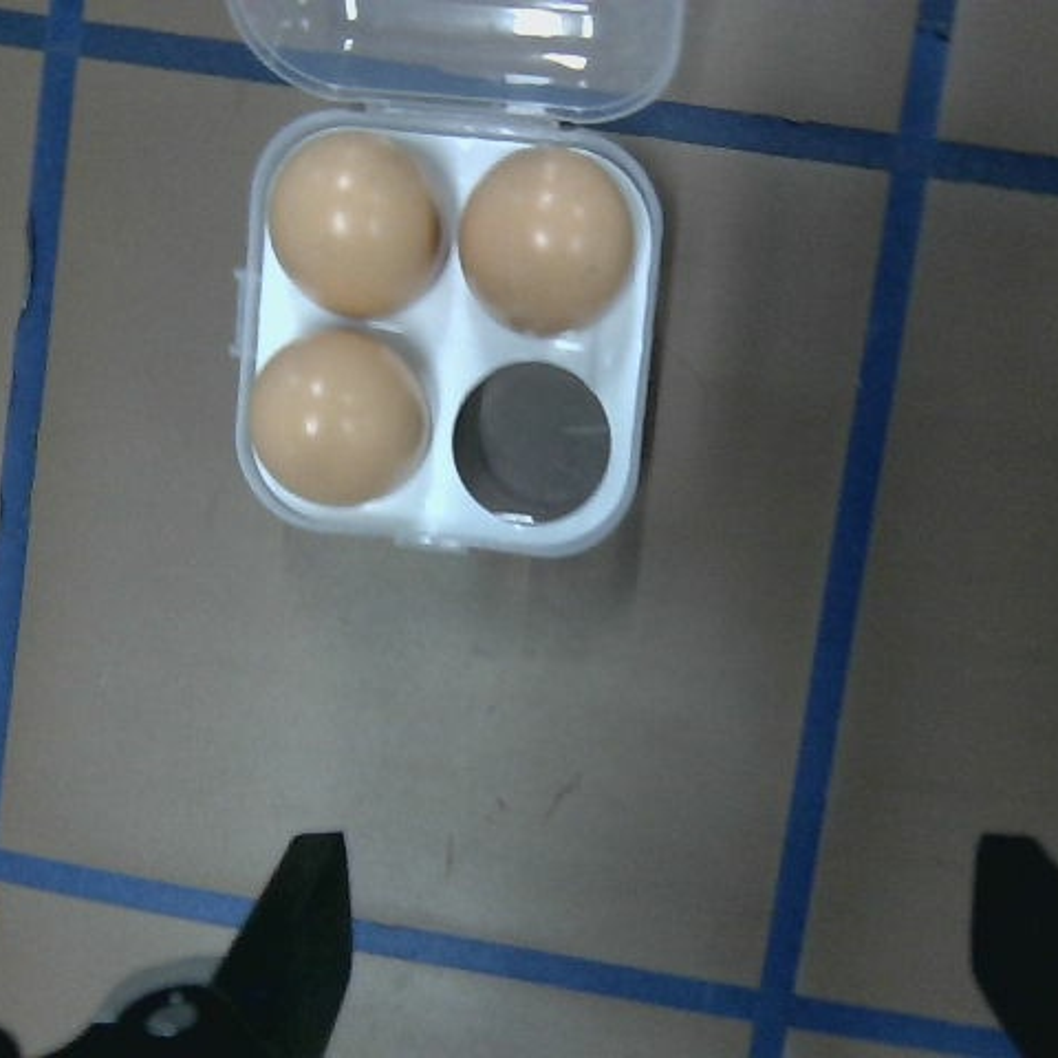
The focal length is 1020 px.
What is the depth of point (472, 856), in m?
0.30
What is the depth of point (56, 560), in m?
0.30
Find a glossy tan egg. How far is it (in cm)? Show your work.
Location: (545, 225)
Opposite edges: (546, 148), (546, 333)
Size in pixels = 333 - 148 = 185 px
Actual size ≈ 4.1 cm
Depth = focal length × actual size / size in pixels = 1020 × 4.1 / 185 = 22.6 cm
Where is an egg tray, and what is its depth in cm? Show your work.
Location: (452, 342)
Opposite edges: (422, 545), (463, 121)
Size in pixels = √((463 - 422)² + (545 - 121)²) = 426 px
Actual size ≈ 10.7 cm
Depth = focal length × actual size / size in pixels = 1020 × 10.7 / 426 = 25.6 cm
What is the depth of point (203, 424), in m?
0.29
